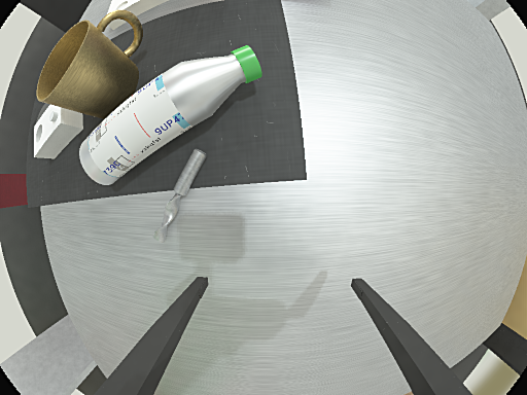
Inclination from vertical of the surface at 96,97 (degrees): 2
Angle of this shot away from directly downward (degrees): 4
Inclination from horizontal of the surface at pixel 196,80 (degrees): 30
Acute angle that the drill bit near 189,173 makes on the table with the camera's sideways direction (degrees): 59
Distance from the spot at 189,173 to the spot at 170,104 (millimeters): 59
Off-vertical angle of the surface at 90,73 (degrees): 1
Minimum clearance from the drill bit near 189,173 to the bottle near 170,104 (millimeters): 17
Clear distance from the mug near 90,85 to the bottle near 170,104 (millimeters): 25
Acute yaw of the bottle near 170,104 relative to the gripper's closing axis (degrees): 28
